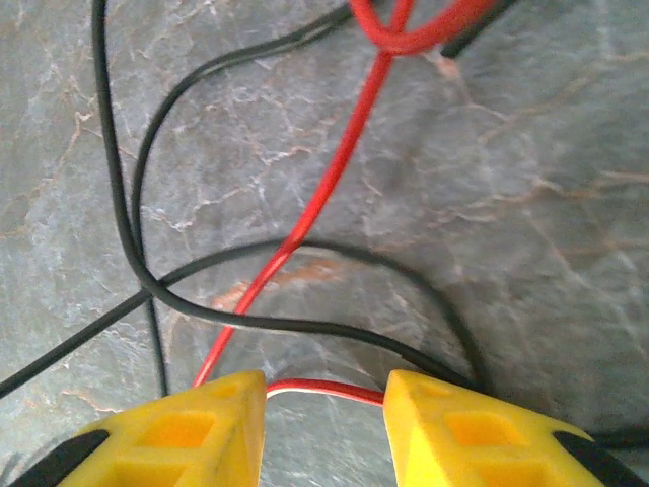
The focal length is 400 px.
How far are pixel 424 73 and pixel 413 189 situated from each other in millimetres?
24

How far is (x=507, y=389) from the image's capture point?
8.1 cm

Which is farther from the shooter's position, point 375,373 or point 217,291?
point 217,291

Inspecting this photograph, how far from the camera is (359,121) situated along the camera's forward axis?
9.1 cm

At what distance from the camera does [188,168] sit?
0.421 ft

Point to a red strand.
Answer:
(335, 172)

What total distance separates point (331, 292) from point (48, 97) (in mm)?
164

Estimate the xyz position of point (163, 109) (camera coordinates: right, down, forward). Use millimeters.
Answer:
(-55, -44, 131)

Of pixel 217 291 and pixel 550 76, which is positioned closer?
pixel 550 76

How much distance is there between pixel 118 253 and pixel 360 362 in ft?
0.367

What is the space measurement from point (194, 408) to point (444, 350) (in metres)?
0.053

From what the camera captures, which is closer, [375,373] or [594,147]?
[594,147]

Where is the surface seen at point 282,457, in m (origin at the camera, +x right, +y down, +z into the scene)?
(-0.014, 0.066, 0.120)

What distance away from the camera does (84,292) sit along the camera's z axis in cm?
17.8

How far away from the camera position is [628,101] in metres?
0.065

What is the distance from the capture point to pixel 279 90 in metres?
0.104

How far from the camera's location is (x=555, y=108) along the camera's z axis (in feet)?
0.232

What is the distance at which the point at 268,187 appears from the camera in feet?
0.362
